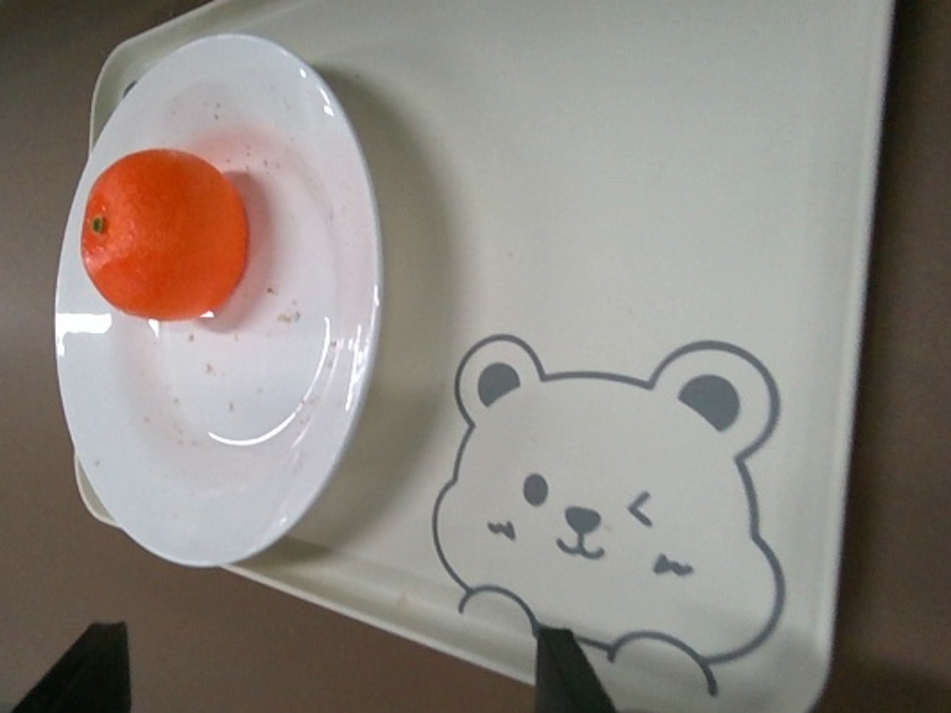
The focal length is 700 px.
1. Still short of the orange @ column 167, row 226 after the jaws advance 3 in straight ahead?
yes
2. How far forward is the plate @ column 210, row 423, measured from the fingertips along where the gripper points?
Roughly 18.2 cm ahead of the tips.
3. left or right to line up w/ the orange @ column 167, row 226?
Left, judging by the image.
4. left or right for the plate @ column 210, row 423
My answer: left.
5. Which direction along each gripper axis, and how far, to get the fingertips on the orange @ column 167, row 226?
It's 7.4 cm to the left, 11.2 cm up and 12.6 cm forward.
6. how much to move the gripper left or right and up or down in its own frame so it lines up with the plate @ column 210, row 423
To center the plate @ column 210, row 423 on the tool axis, the gripper moves 7.3 cm to the left and 2.3 cm up.
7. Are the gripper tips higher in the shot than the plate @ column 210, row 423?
No.
